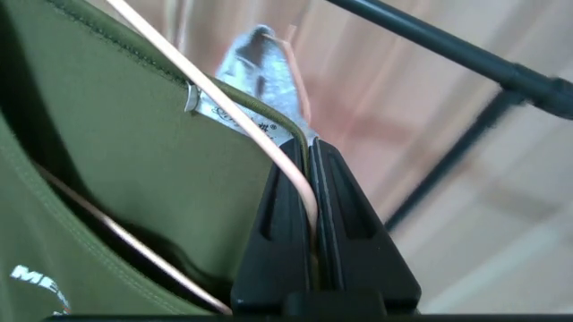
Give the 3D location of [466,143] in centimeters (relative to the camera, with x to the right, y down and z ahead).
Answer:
(21.1, -2.2, 33.8)

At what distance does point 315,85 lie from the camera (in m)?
0.684

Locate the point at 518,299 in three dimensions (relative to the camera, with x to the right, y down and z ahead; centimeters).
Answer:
(60.5, 35.4, 74.8)

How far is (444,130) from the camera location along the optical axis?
641 mm

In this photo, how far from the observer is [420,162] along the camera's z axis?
0.702 metres

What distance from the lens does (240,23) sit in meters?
0.660

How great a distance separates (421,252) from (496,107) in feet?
2.258

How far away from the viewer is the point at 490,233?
2.452ft

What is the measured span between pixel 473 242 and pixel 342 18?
2.214 feet

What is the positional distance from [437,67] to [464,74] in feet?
0.167

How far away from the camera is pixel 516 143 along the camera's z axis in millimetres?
620

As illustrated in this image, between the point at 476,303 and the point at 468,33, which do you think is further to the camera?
the point at 476,303

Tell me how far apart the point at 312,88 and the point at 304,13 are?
0.165 m

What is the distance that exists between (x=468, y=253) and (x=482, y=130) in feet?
2.078

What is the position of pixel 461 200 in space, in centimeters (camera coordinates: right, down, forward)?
(44.8, 9.7, 73.5)

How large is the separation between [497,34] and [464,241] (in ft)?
1.763

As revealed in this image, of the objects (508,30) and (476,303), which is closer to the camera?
(508,30)

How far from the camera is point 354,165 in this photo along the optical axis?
2.530ft

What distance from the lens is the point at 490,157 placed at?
0.655 metres

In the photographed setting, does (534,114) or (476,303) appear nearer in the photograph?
(534,114)

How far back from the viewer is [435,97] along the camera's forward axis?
60.6 centimetres
